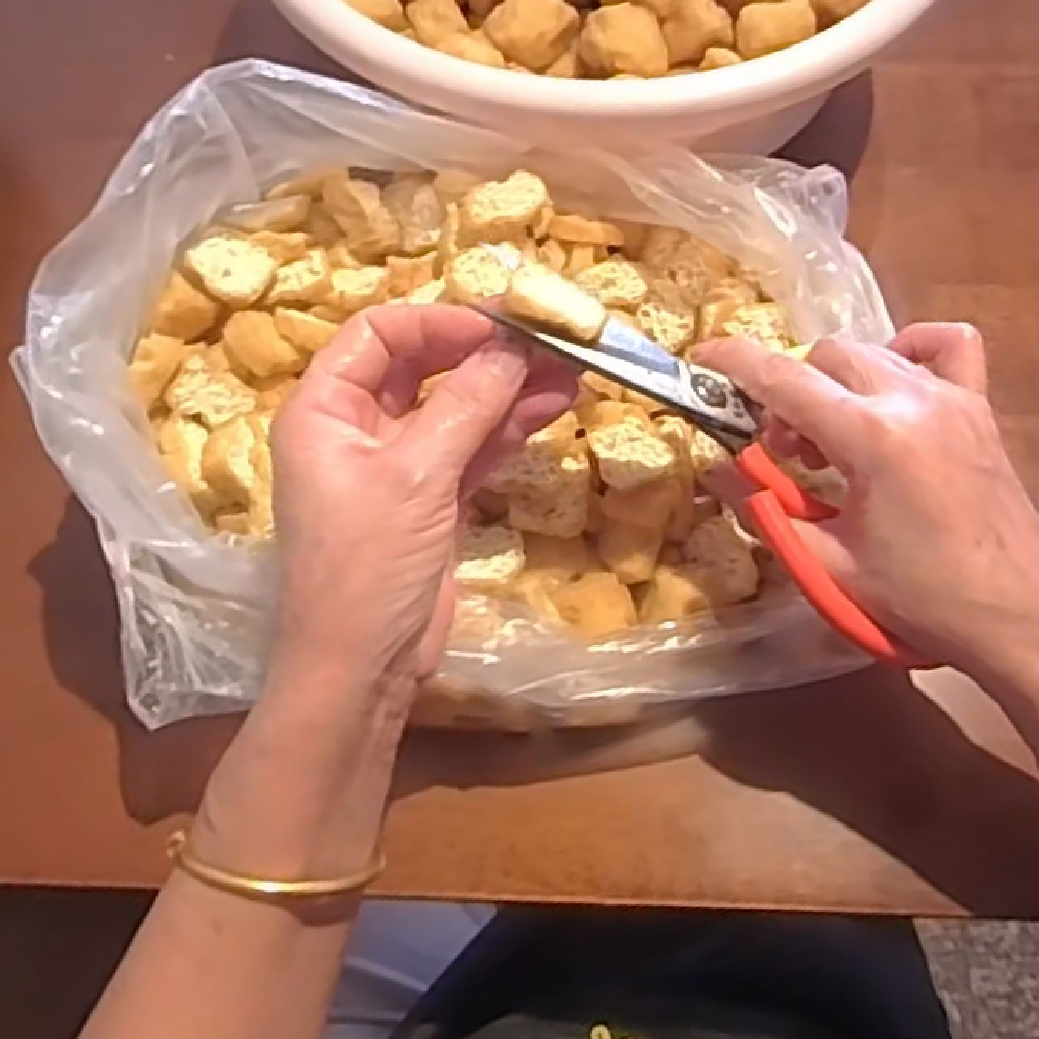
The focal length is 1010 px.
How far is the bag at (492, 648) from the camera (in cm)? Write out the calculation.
Endpoints: (21, 339), (887, 339)
Real span ≈ 32.6 cm
Span in pixels = 887 − 21 = 866 px
Depth = focal length × real span ÷ span in pixels = 1010 × 32.6 ÷ 866 = 38.0 cm
